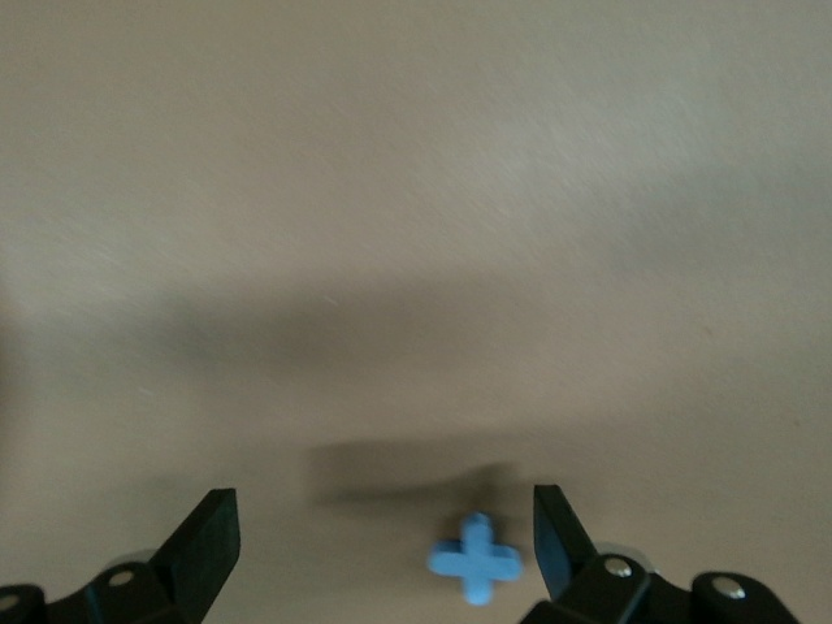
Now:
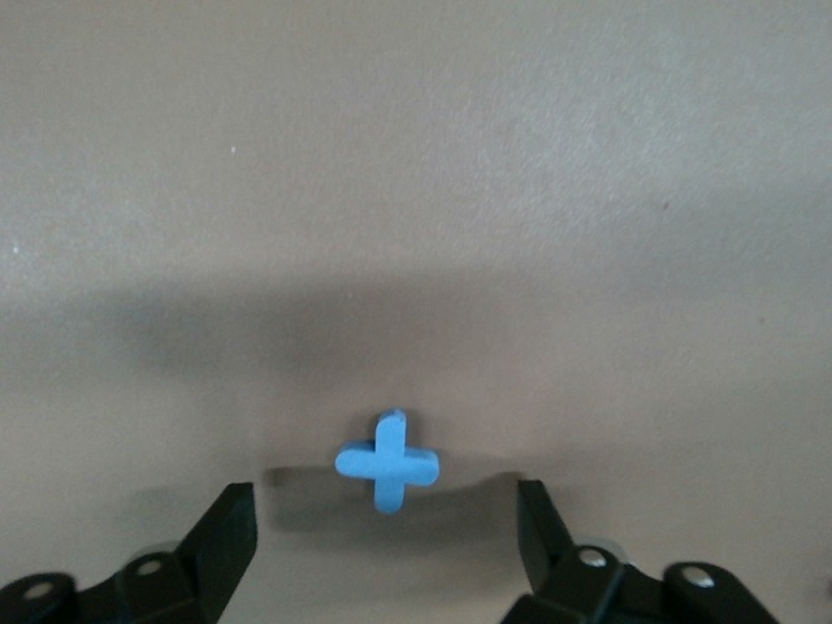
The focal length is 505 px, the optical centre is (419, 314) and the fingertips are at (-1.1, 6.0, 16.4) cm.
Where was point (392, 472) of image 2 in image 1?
[479, 570]
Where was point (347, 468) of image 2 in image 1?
[437, 568]
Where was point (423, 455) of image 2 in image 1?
[505, 554]
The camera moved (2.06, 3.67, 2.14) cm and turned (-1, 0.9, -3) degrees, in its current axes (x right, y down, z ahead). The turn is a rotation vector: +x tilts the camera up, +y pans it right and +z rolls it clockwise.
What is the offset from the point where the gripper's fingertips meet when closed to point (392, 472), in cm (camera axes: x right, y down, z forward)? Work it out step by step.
In image 1: (479, 570)
Lens distortion: small
With the camera's turn undone = (479, 570) rotated by (1, -0.9, 3) degrees = (457, 561)
Shift in y = 561 - 472 = 89 px
Pixels from centre = 561 - 314 = 247 px
Depth = (focal length * move down - pixels from centre * move ahead) / shift = (505 * 3.67 - 247 * 2.14) / 89 = (1853.35 - 528.58) / 89 = 1324.77 / 89 = 14.9 cm
Right of the camera = (x - centre x) * depth / focal length = (392 - 419) * 14.9 / 505 = -0.8 cm
Down from the camera = (y - centre y) * depth / focal length = (472 - 314) * 14.9 / 505 = 4.7 cm
Offset = (right, down, depth) - fingertips = (-0.8, 4.7, 14.9) - (-1.1, 6.0, 16.4) = (0.3, -1.3, -1.5) cm
Between the fingers? maybe
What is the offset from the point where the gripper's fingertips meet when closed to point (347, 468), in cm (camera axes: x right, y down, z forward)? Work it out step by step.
In image 1: (437, 568)
Lens distortion: small
With the camera's turn undone = (437, 568) rotated by (1, -0.9, 3) degrees = (416, 557)
Shift in y = 557 - 468 = 89 px
Pixels from centre = 557 - 314 = 243 px
Depth = (focal length * move down - pixels from centre * move ahead) / shift = (505 * 3.67 - 243 * 2.14) / 89 = (1853.35 - 520.02) / 89 = 1333.33 / 89 = 15.0 cm
Right of the camera = (x - centre x) * depth / focal length = (347 - 419) * 15.0 / 505 = -2.1 cm
Down from the camera = (y - centre y) * depth / focal length = (468 - 314) * 15.0 / 505 = 4.6 cm
Offset = (right, down, depth) - fingertips = (-2.1, 4.6, 15.0) - (-1.1, 6.0, 16.4) = (-1.0, -1.4, -1.4) cm
Between the fingers? maybe
